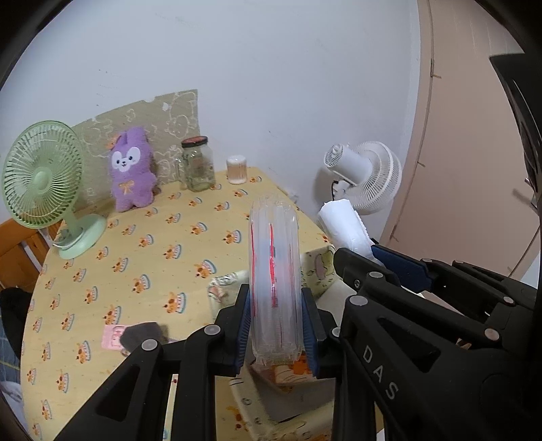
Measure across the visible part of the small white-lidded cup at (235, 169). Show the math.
Real span: about 8.0 cm
Endpoints: (235, 155), (237, 184)
Span in the image = sqrt((237 - 235)^2 + (184 - 155)^2) = 29 px
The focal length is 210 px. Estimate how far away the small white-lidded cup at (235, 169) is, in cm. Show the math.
Depth = focal length * real span / span in the image = 210 * 8.0 / 29 = 57.9 cm
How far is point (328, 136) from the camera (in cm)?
72.6
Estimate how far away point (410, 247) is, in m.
1.073
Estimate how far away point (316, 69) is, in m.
0.533
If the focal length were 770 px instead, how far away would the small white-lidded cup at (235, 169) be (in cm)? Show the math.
Depth = focal length * real span / span in the image = 770 * 8.0 / 29 = 212.4 cm
